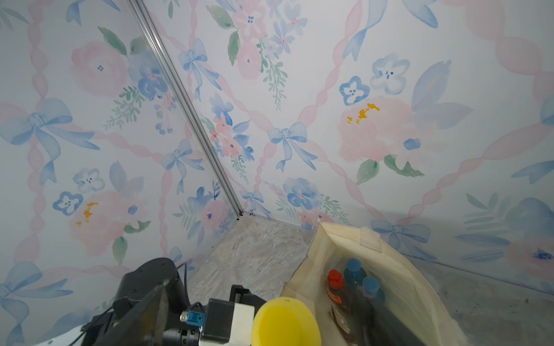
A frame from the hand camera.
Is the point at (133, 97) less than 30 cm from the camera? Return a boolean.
False
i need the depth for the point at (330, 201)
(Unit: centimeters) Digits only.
72.2
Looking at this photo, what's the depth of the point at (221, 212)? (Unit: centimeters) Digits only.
100.7
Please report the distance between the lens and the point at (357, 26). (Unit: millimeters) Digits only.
437
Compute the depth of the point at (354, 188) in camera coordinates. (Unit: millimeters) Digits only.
643
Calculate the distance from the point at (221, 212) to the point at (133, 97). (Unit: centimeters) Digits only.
56.5
